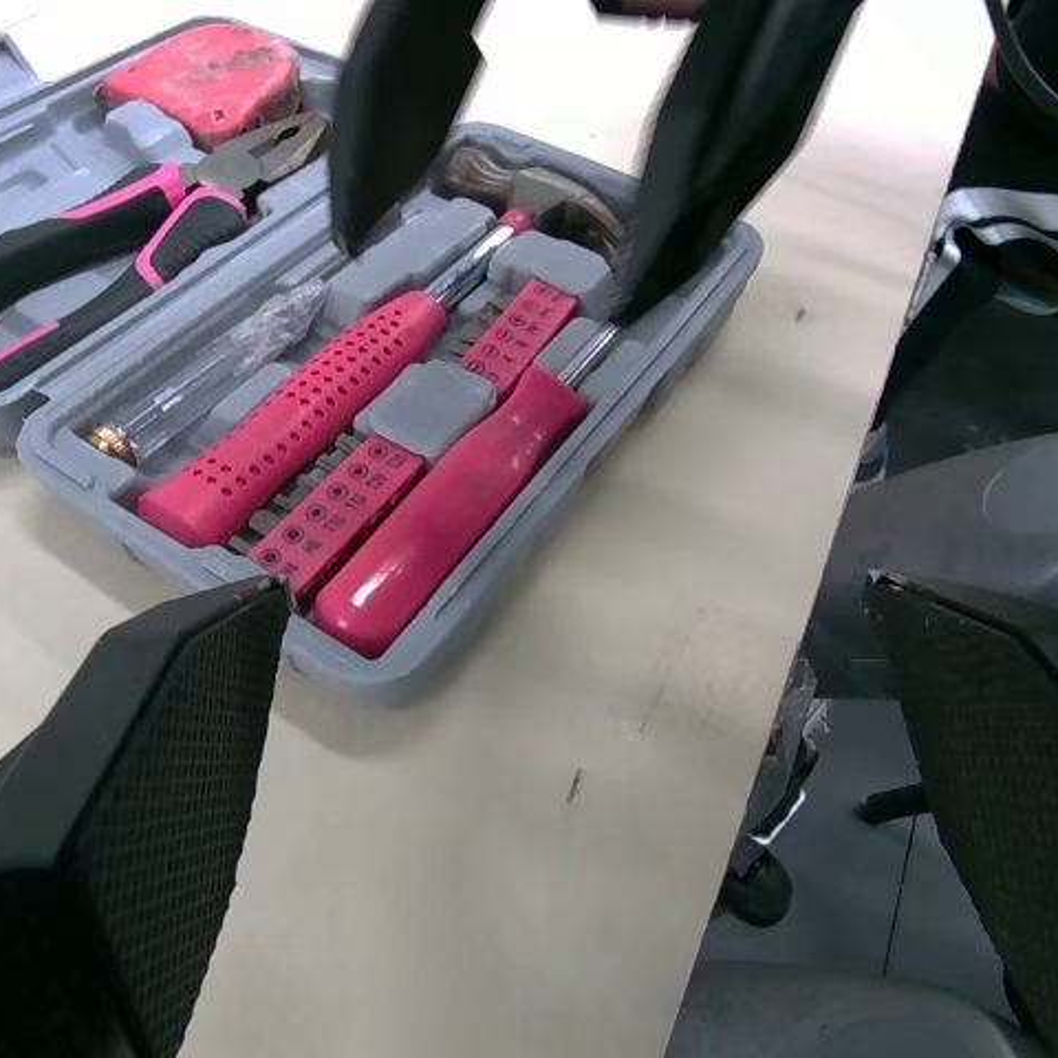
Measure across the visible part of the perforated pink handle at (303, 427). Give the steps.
Physical size ≈ 2.0 cm
Endpoints: (274, 391), (323, 451)
Size in pixels = √((323 - 274)² + (451 - 391)²) = 77 px
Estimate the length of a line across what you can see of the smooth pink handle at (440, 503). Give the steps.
Physical size ≈ 1.8 cm
Endpoints: (419, 484), (478, 537)
Size in pixels = √((478 - 419)² + (537 - 484)²) = 79 px
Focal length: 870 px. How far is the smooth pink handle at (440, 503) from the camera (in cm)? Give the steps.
Depth = focal length × physical size / size in pixels = 870 × 1.8 / 79 = 19.8 cm
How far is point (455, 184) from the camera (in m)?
0.280
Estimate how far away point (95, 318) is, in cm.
23.2
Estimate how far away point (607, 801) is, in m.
0.171
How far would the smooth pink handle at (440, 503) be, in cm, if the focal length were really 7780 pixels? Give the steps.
Depth = focal length × physical size / size in pixels = 7780 × 1.8 / 79 = 177.3 cm
